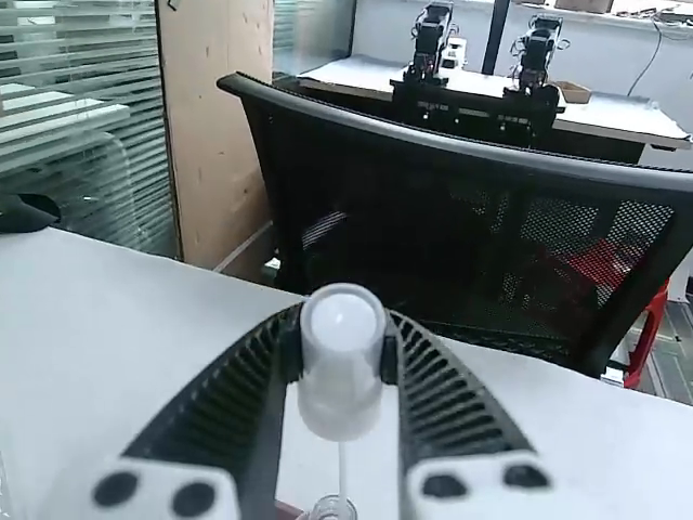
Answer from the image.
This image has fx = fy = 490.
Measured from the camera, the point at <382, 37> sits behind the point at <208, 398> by 238 centimetres.
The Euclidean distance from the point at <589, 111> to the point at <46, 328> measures 207 centimetres.
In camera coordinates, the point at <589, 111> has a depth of 197 centimetres.
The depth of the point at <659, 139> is 177 centimetres.
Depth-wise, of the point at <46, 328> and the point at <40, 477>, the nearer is the point at <40, 477>.
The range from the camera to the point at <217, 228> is 163 centimetres.
